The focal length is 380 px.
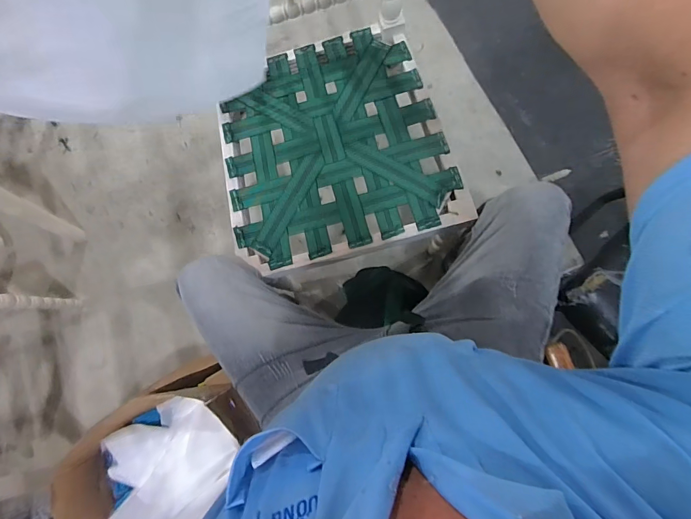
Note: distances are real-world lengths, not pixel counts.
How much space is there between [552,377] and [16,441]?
1515 millimetres

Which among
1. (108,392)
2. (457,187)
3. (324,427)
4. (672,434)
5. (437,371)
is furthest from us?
(108,392)

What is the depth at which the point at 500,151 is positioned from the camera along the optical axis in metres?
1.179

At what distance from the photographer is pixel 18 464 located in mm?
1135

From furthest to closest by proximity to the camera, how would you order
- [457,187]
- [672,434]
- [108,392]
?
[108,392]
[457,187]
[672,434]

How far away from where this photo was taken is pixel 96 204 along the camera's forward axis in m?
1.272

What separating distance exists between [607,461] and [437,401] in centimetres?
11.6

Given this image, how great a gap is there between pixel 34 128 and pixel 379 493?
1688 millimetres

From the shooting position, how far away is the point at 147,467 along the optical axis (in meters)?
0.864

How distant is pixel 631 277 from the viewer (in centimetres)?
23.6

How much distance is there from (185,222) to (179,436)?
2.095 feet

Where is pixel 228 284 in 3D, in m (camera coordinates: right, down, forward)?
(-0.196, 0.041, 0.634)

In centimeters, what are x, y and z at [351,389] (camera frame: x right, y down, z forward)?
(0.5, 12.0, 35.1)

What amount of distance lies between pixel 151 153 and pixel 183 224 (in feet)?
0.945

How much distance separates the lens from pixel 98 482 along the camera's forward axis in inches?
34.22

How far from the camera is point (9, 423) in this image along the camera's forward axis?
1.172 metres

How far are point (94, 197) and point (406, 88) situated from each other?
3.596ft

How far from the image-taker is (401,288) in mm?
1074

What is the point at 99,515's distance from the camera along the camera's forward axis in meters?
0.849

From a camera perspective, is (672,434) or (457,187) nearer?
(672,434)

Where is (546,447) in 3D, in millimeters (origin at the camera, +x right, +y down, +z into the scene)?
(110, 103, 208)

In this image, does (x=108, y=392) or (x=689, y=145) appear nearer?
(x=689, y=145)
